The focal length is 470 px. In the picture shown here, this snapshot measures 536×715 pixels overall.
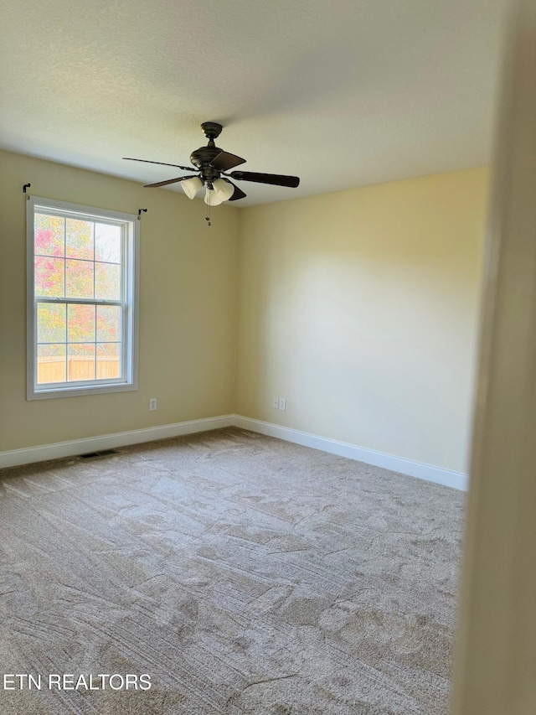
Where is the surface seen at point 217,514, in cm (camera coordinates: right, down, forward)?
(-34, 105, 316)

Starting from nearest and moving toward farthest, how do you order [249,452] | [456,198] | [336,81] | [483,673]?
[483,673] < [336,81] < [456,198] < [249,452]

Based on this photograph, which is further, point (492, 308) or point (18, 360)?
point (18, 360)

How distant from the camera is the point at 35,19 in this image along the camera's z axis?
6.52 ft

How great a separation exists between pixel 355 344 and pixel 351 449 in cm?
102

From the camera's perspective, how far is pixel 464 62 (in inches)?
86.0

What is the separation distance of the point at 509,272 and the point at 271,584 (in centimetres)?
240

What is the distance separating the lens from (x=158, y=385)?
16.0ft

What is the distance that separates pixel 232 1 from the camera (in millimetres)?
1834

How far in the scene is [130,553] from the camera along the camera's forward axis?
8.57ft

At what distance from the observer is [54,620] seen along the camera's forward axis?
2031 millimetres

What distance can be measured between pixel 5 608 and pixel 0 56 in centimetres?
257

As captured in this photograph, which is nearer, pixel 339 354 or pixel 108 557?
pixel 108 557

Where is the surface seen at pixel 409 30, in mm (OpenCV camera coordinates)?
(593, -1365, 1969)

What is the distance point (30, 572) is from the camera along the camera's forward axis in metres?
2.39

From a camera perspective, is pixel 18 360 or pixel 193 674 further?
pixel 18 360

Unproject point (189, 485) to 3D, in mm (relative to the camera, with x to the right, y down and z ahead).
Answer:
(-608, 994, 3654)

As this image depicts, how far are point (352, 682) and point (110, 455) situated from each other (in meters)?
3.11

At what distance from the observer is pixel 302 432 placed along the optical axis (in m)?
4.97

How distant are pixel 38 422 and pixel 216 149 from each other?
2714 millimetres

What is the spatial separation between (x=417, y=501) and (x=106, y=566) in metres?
2.24

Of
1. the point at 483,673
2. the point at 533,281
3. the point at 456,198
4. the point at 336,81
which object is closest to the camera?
the point at 533,281

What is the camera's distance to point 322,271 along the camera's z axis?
4.71 m
